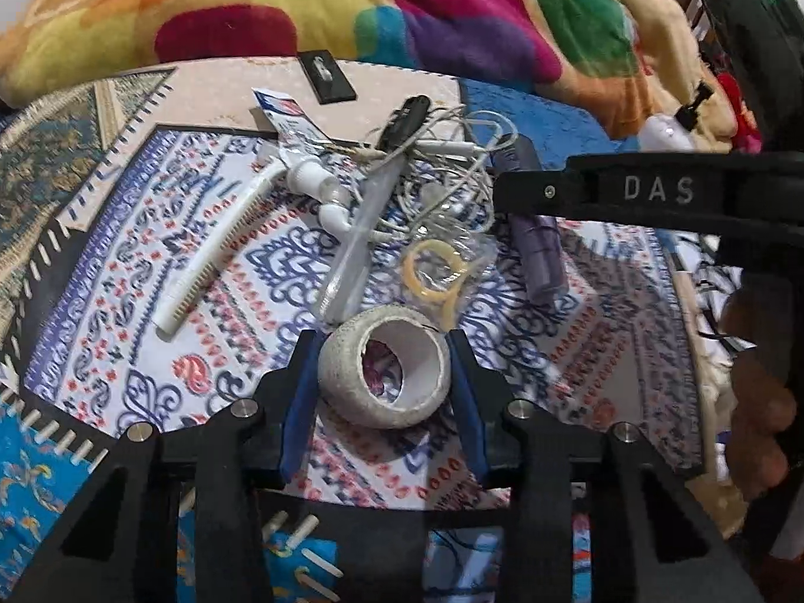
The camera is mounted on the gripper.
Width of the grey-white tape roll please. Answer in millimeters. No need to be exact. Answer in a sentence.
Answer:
The true width of the grey-white tape roll is 38 millimeters.
